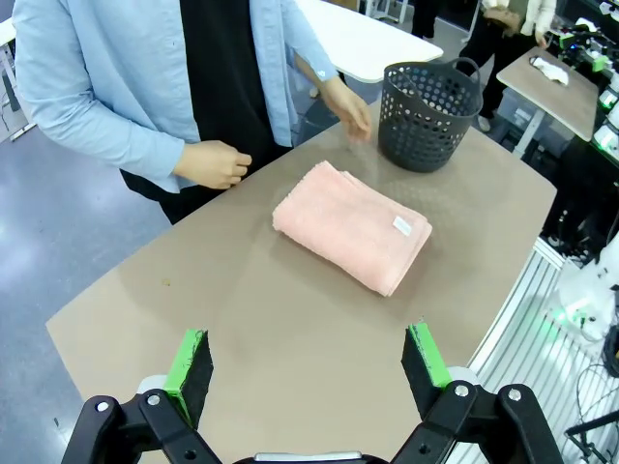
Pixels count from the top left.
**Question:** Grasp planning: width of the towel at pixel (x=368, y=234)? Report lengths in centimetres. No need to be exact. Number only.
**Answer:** 26

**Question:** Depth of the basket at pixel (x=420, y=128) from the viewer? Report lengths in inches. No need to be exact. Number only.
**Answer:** 28

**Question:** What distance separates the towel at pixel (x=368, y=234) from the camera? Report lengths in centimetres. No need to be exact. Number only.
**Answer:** 61

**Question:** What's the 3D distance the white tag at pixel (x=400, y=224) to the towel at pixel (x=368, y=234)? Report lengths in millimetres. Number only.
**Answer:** 70

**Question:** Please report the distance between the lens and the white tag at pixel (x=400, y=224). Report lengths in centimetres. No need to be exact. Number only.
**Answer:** 63

